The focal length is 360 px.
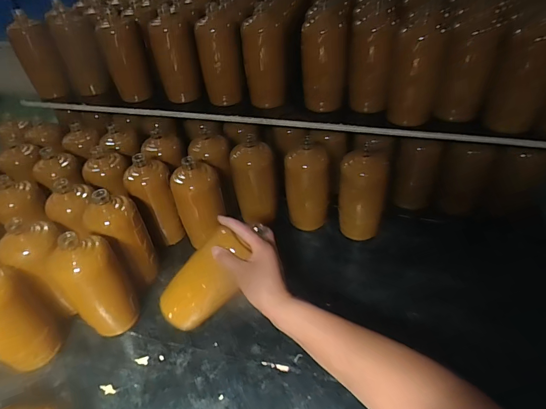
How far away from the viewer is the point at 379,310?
23.75 inches

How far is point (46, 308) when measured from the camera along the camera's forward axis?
0.564 m

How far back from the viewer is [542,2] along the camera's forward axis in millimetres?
583

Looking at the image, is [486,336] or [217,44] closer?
[486,336]

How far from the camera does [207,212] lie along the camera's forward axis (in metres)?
0.659

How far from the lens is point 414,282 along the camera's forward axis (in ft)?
1.973

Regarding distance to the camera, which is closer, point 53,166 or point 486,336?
point 486,336

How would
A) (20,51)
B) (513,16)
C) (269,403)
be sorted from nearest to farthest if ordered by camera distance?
(269,403) < (513,16) < (20,51)

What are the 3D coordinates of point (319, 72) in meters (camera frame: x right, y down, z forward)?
(0.089, -0.254, 0.688)

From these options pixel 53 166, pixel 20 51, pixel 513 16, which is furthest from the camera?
pixel 20 51

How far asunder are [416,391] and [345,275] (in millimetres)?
316

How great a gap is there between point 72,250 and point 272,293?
11.10 inches

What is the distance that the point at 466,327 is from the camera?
520 millimetres

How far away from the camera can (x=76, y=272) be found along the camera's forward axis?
501 millimetres

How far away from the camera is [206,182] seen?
626 millimetres

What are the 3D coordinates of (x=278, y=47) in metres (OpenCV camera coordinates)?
(0.012, -0.317, 0.726)

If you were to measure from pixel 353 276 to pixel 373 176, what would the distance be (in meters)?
0.184

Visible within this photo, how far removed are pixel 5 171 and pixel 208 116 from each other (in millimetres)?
424

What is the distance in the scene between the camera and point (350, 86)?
0.698 m

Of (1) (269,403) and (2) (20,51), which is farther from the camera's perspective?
(2) (20,51)

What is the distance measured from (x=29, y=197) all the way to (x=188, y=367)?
0.412 meters

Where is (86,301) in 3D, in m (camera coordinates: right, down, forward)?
(-0.279, 0.144, 0.536)

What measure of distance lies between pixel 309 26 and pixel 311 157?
0.236 meters
